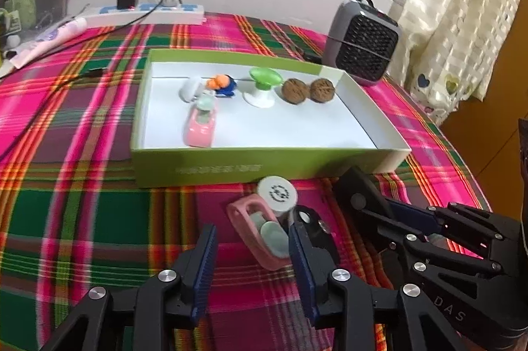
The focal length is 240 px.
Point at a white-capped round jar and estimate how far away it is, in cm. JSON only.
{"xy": [276, 192], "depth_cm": 15.1}
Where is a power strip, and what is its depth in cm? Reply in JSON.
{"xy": [178, 17], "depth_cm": 35.3}
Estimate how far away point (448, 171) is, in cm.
27.2
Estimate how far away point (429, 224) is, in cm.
13.6
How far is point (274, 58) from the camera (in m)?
0.250
